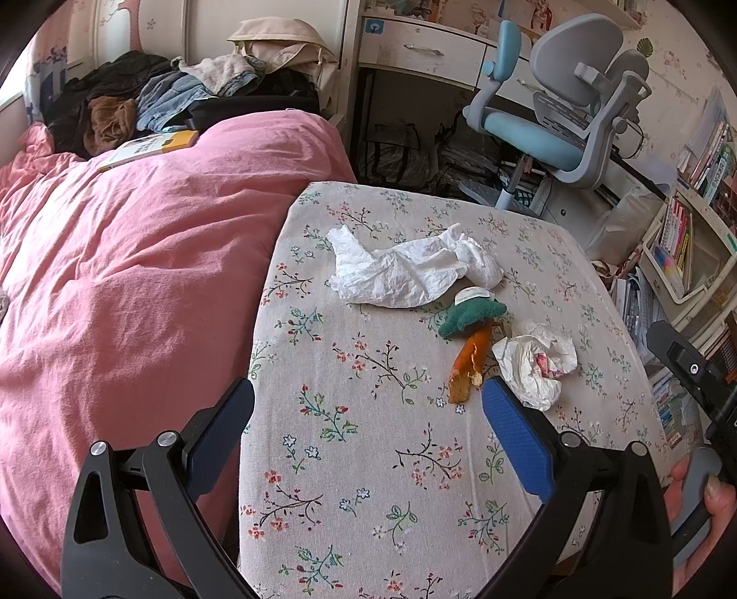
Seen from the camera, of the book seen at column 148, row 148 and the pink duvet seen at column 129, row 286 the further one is the book.
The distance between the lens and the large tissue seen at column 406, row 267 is 0.26m.
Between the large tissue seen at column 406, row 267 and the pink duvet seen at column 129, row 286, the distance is 0.27m.
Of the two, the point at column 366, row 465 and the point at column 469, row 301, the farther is the point at column 469, row 301.
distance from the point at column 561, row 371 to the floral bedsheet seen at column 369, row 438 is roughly 0.19m
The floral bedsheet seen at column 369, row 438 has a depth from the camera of 0.19m.
